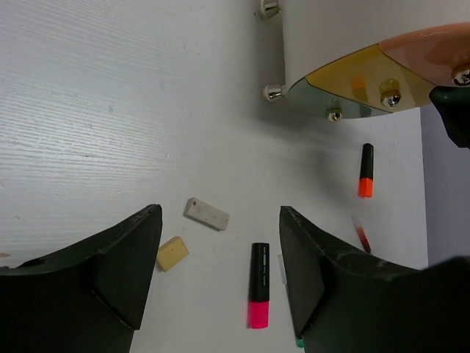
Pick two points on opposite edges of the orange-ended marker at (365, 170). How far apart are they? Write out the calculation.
True size ≈ 10.7 cm
Edge pixels: (365, 197), (366, 143)
Size in pixels = √((366 - 365)² + (197 - 143)²) = 54 px
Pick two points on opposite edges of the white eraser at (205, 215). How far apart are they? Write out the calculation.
True size ≈ 2.1 cm
Edge pixels: (203, 222), (210, 206)
Size in pixels = √((210 - 203)² + (222 - 206)²) = 17 px
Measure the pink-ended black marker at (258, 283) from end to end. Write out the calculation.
True size ≈ 10.4 cm
Edge pixels: (257, 328), (260, 243)
Size in pixels = √((260 - 257)² + (328 - 243)²) = 85 px
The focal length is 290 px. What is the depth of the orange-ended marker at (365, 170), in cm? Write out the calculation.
Depth = focal length × true size / size in pixels = 290 × 10.7 / 54 = 57.5 cm
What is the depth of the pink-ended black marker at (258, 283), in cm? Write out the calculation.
Depth = focal length × true size / size in pixels = 290 × 10.4 / 85 = 35.5 cm
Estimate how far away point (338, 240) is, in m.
0.097
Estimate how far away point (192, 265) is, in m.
0.324
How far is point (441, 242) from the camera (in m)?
0.731
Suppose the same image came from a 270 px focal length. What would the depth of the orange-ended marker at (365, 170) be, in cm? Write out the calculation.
Depth = focal length × true size / size in pixels = 270 × 10.7 / 54 = 53.5 cm
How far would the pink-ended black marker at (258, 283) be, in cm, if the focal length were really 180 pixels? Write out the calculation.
Depth = focal length × true size / size in pixels = 180 × 10.4 / 85 = 22.0 cm
